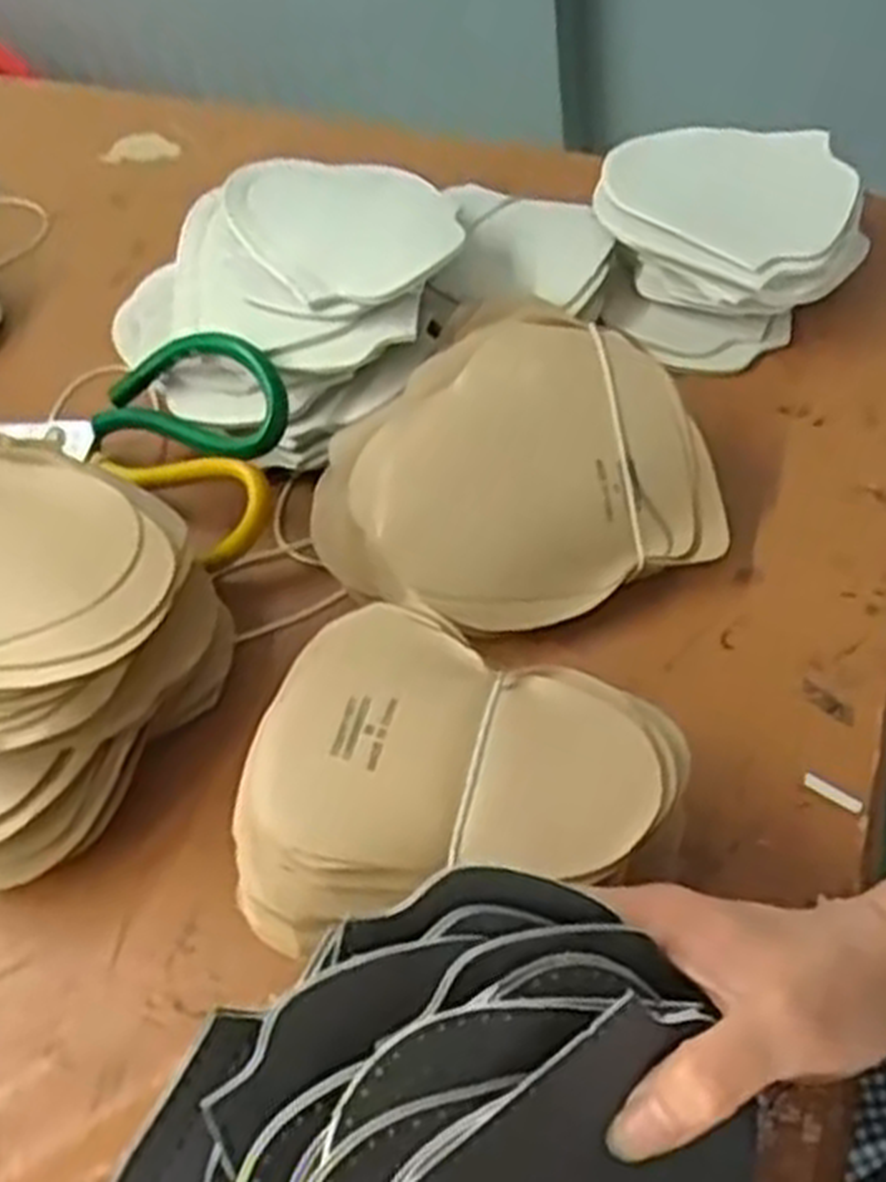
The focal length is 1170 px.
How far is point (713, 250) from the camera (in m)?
0.577
